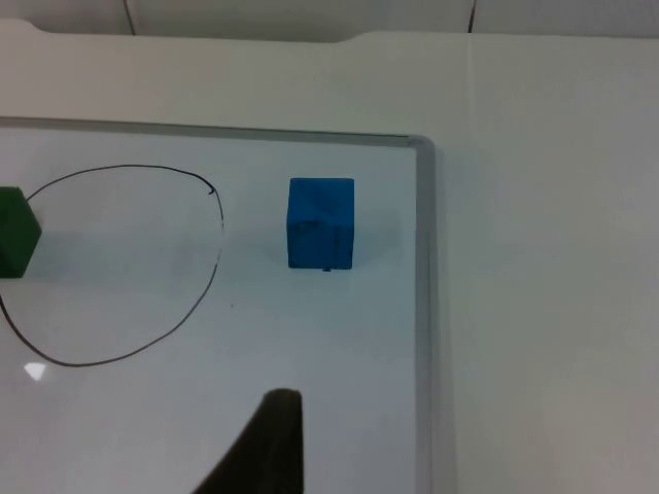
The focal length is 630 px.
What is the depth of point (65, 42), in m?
0.712
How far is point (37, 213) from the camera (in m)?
0.528
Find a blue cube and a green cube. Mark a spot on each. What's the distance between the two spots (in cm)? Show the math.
Blue cube: at (320, 222), depth ~ 44.5 cm
Green cube: at (15, 232), depth ~ 45.7 cm
Offset across the image ~ 22.0 cm
Depth offset = 45.7 - 44.5 = 1.2 cm
Straight-line distance = sqrt(offset across the image**2 + depth offset**2) = sqrt(22.0**2 + 1.2**2) = 22.0 cm
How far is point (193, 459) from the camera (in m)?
0.385
